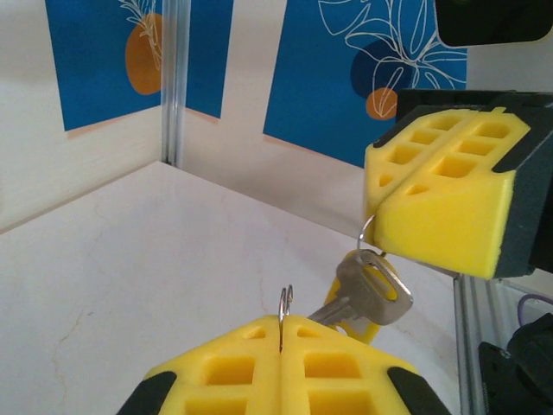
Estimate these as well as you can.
Query: Looking at this photo, what's the depth of the point at column 283, row 68?
Result: 0.681 m
Query: I'd like to know which is nearer the camera: the point at column 100, row 199 or the point at column 194, row 150.
Result: The point at column 100, row 199
Query: Tell me the distance between the point at column 283, row 68 and the point at column 443, row 210.
Result: 0.649 m
Query: From the camera, how far is the point at column 443, row 210?
Result: 0.096 m
